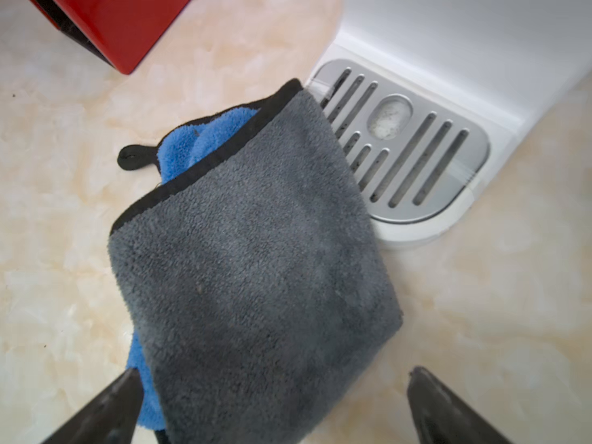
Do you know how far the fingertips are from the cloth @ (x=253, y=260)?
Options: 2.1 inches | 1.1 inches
2.1 inches
